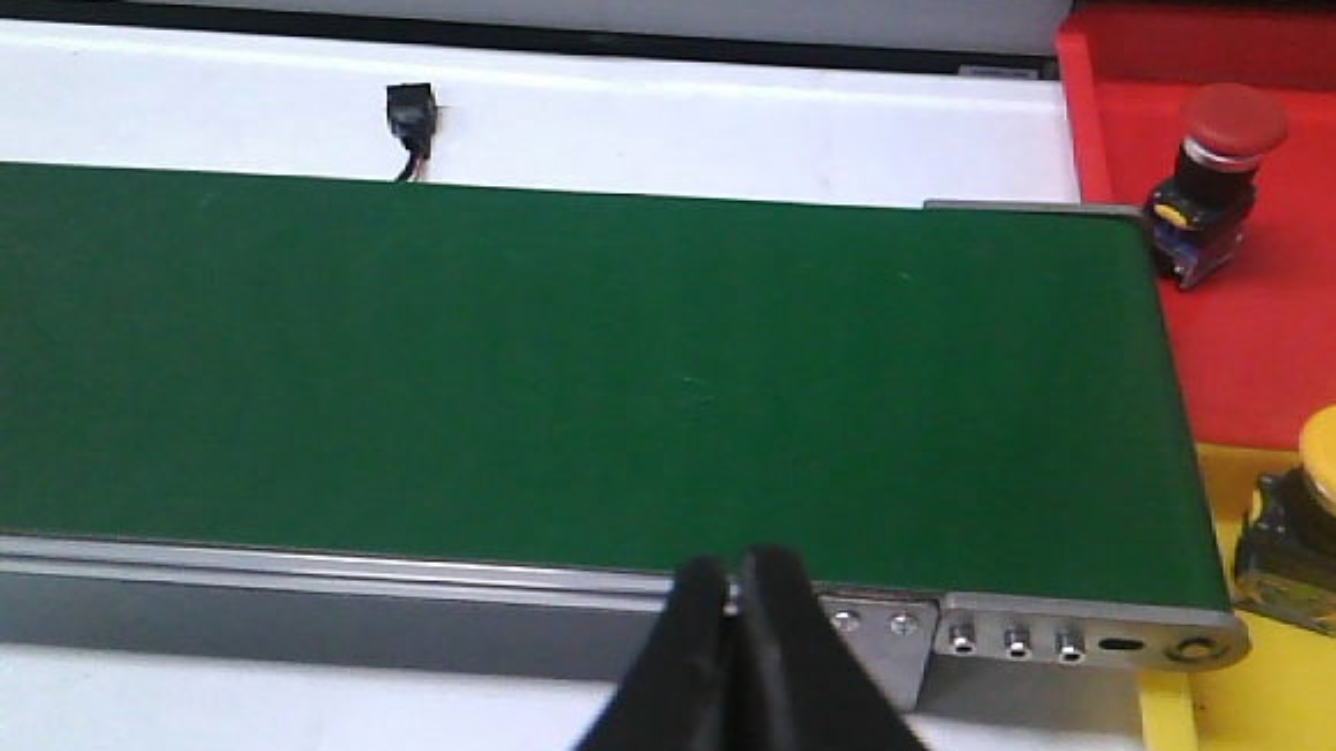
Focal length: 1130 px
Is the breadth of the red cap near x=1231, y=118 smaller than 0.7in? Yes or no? no
